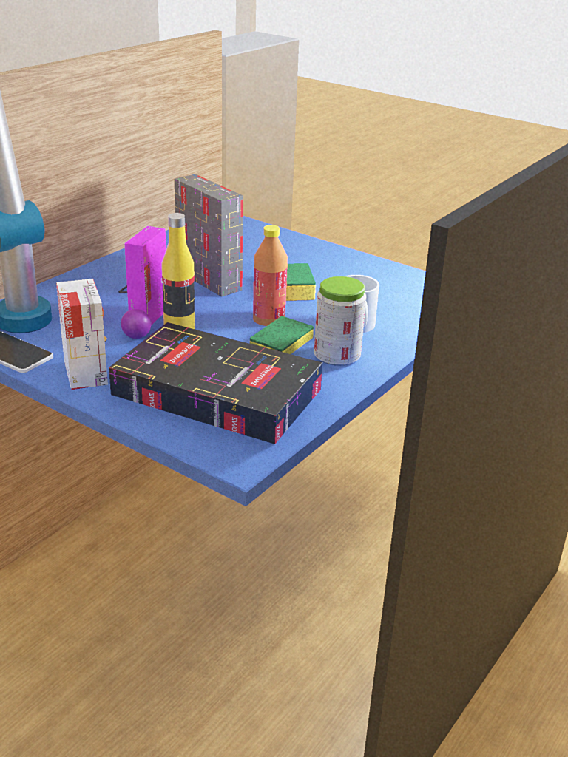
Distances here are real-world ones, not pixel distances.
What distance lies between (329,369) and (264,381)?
0.628 feet

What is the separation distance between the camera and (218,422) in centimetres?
145.1

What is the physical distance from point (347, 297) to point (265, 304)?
0.744 ft

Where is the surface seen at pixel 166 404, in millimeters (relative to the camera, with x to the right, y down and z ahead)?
(-195, 43, 1483)

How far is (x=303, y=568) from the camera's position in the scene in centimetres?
213.1

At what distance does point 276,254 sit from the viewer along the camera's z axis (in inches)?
66.81

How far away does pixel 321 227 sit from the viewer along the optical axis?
4.012 m

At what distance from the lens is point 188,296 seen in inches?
66.32

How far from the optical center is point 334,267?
2.016 metres

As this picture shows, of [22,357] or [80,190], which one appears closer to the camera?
[22,357]

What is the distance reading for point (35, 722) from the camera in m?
1.738

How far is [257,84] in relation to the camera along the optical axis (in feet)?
10.184

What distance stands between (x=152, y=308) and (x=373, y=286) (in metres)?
0.434

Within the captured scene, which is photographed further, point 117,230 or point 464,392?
point 117,230

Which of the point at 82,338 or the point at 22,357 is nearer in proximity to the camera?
the point at 82,338

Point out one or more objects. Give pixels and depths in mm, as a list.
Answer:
- jar (339, 320): 1587 mm
- box (146, 270): 1678 mm

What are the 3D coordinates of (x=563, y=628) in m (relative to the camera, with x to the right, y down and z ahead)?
(0.624, 0.558, 1.996)

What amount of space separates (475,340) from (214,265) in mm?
852
